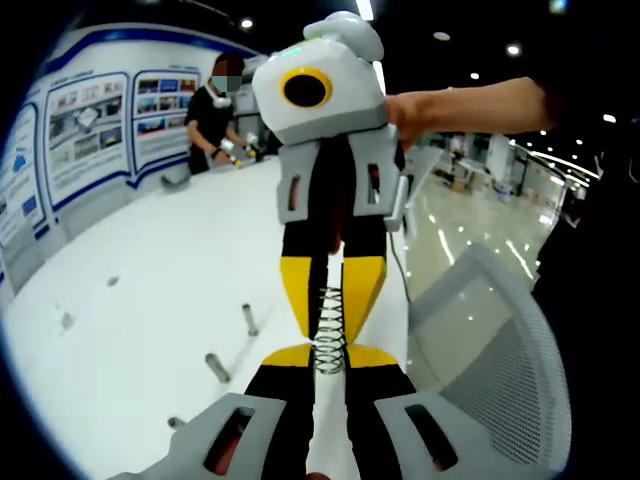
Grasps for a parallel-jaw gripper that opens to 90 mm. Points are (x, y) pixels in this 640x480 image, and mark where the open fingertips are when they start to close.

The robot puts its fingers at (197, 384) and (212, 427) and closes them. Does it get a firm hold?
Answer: No

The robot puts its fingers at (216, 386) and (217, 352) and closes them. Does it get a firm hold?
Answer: Yes

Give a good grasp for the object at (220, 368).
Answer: [[214, 381], [221, 357]]

